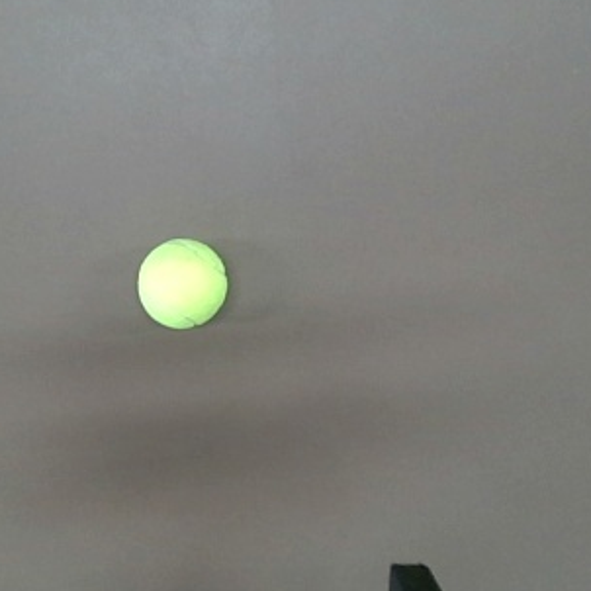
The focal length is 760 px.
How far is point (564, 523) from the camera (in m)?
0.629
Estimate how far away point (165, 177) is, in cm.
57.9
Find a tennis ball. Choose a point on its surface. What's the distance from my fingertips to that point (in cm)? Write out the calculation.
Where the fingertips would meet: pixel (167, 577), depth ≈ 16.4 cm
Tennis ball: pixel (181, 286), depth ≈ 54.0 cm
Forward = object depth - fingertip depth = 54.0 - 16.4 = 37.6 cm
Right of the fingertips ≈ -1.4 cm
Down from the fingertips ≈ -6.5 cm
Straight-line distance = √(forward² + right² + down²) = √(37.6² + (-1.4)² + (-6.5)²) = 38.2 cm
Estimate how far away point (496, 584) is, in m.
0.639
